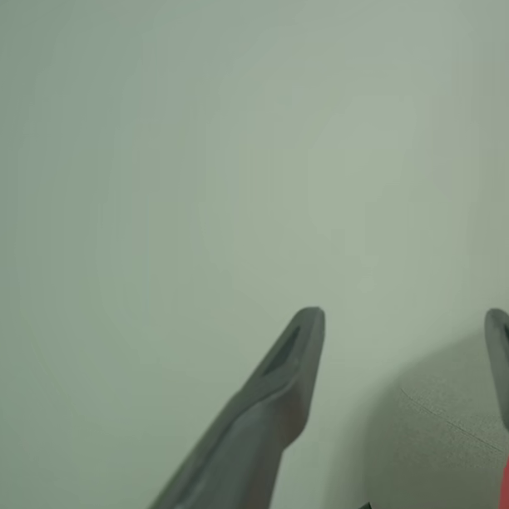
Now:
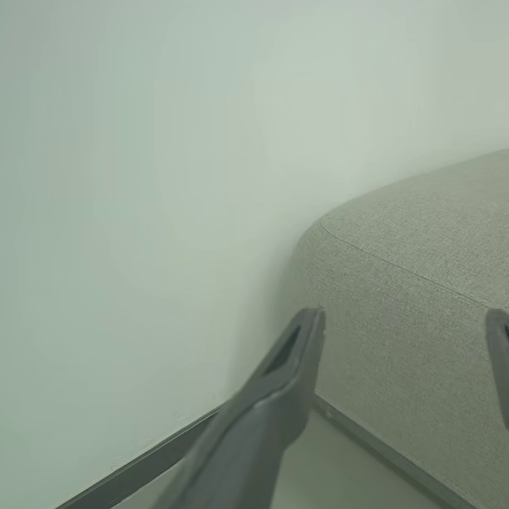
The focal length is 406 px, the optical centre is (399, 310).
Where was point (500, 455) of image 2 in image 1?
out of view
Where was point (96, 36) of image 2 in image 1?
[254, 281]
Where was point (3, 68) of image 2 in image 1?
[200, 309]
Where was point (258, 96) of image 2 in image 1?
[353, 296]
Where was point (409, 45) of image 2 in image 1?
[467, 238]
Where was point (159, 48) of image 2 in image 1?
[291, 281]
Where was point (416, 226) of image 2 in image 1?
[474, 392]
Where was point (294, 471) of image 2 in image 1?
out of view
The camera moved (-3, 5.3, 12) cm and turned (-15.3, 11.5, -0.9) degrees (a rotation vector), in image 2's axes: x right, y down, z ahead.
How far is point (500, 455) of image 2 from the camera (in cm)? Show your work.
Same point in image 1: out of view, so can't triangulate
Depth by eye ~ 38.3 cm
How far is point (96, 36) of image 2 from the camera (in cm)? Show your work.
Same point in image 1: (254, 281)
Lens distortion: too large to triangulate
Depth by eye ~ 29.6 cm
